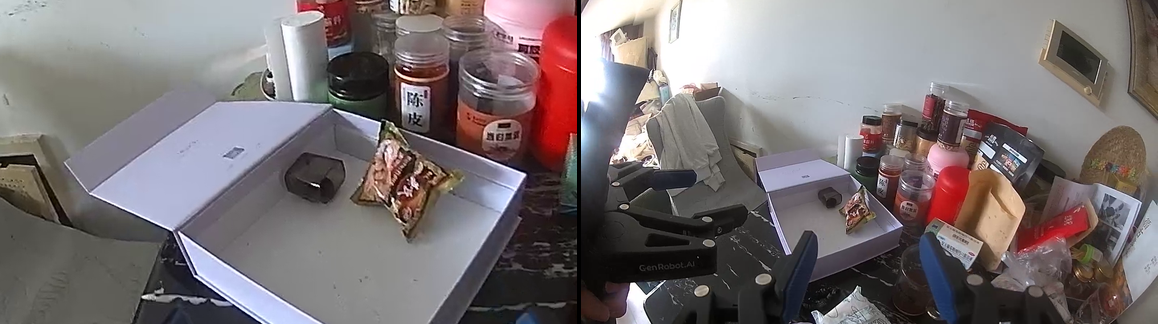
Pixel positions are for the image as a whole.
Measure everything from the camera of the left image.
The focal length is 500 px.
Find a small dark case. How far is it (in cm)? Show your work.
Location: (309, 175)
Edges: (286, 171), (343, 184)
Size in pixels = √((343 − 286)² + (184 − 171)²) = 58 px
True size ≈ 6.1 cm
Distance from the camera = focal length × true size ÷ size in pixels = 500 × 6.1 ÷ 58 = 52.6 cm
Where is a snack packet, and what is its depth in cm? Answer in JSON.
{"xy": [406, 184], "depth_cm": 46.5}
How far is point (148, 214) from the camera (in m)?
0.458
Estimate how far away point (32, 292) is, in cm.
78.7
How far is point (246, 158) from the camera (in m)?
0.498
